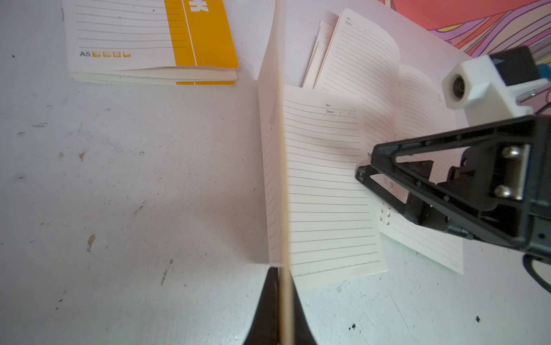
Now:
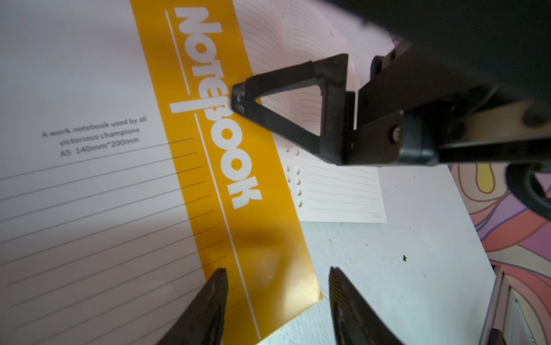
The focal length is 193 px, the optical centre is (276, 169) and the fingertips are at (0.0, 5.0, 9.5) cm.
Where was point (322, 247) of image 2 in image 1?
[397, 264]
